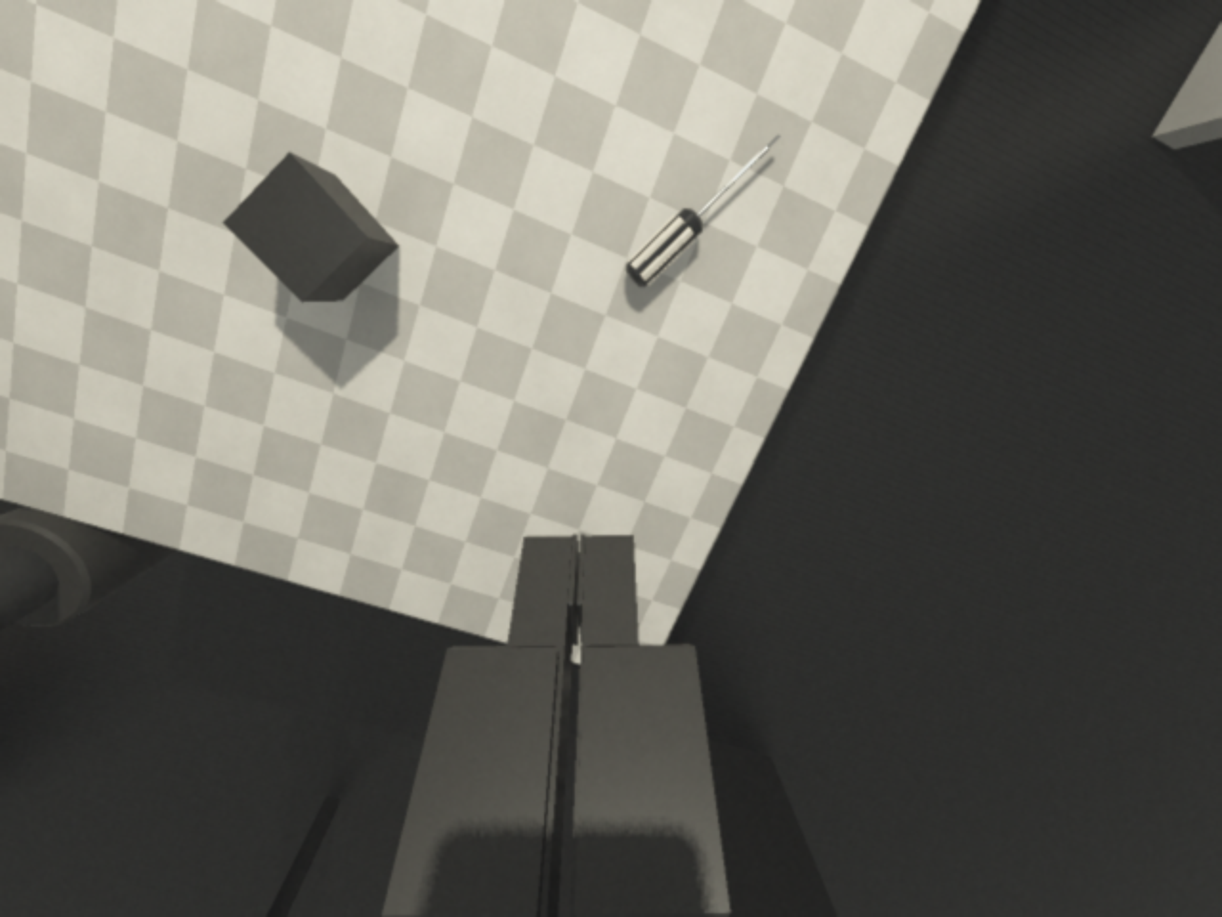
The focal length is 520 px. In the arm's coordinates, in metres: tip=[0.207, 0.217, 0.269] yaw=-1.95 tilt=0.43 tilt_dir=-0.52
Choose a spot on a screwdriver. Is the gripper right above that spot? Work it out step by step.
Screwdriver: at (676, 235)
Where the gripper would land: (579, 389)
Error right in the picture ≈ 0.066 m
Error up in the picture ≈ 0.102 m
Picture right, in the arm's axes = (cos(yaw), sin(yaw)) = (cos(-1.95), sin(-1.95)) = (-0.370, -0.929)
Picture up, in the arm's axes = (-sin(yaw), cos(yaw)) = (0.929, -0.370)
Move = error right · picture right + error up · picture up = 0.066 · (-0.370, -0.929) + 0.102 · (0.929, -0.370) = (0.070, -0.099) m
Goal = tip + move = (0.207, 0.217) + (0.070, -0.099) = (0.277, 0.118) m
Length of the move = √(0.070² + (-0.099)²) = 0.121 m
Lined up (within 0.02 m)? 0.121 ≥ 0.02, so no
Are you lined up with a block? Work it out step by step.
Block: at (310, 232)
Where the gripper would land: (579, 389)
Error right in the picture ≈ -0.147 m
Error up in the picture ≈ 0.103 m
Picture right, in the arm's axes = (cos(yaw), sin(yaw)) = (cos(-1.95), sin(-1.95)) = (-0.370, -0.929)
Picture up, in the arm's axes = (-sin(yaw), cos(yaw)) = (0.929, -0.370)
Move = error right · picture right + error up · picture up = -0.147 · (-0.370, -0.929) + 0.103 · (0.929, -0.370) = (0.150, 0.098) m
Goal = tip + move = (0.207, 0.217) + (0.150, 0.098) = (0.357, 0.315) m
Length of the move = √(0.150² + 0.098²) = 0.179 m
Lined up (within 0.02 m)? 0.179 ≥ 0.02, so no
